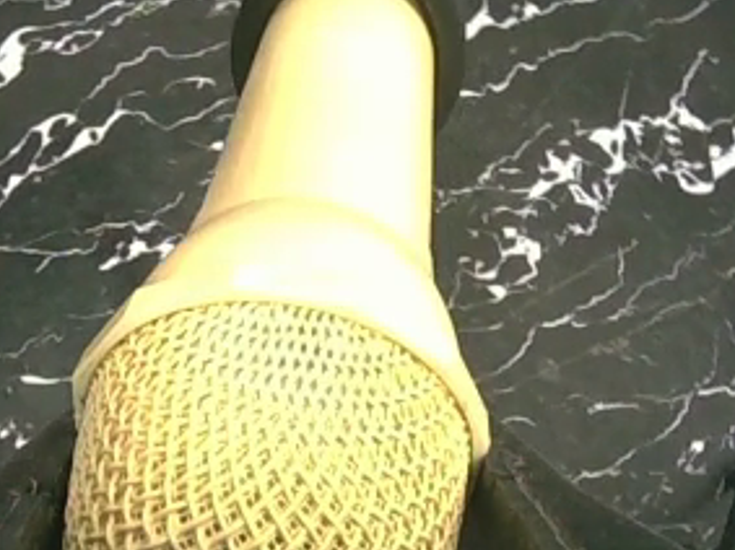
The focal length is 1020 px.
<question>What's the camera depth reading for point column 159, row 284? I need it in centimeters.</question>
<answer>11.3 centimetres.</answer>
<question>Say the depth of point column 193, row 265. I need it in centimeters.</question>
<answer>11.3 centimetres.</answer>
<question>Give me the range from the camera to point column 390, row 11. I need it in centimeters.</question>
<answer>17.5 centimetres.</answer>
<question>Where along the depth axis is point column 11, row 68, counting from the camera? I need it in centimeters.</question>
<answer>53.7 centimetres.</answer>
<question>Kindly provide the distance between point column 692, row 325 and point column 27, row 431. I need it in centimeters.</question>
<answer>35.3 centimetres.</answer>
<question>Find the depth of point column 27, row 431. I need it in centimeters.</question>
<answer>48.7 centimetres.</answer>
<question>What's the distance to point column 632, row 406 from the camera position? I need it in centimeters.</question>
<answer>54.4 centimetres.</answer>
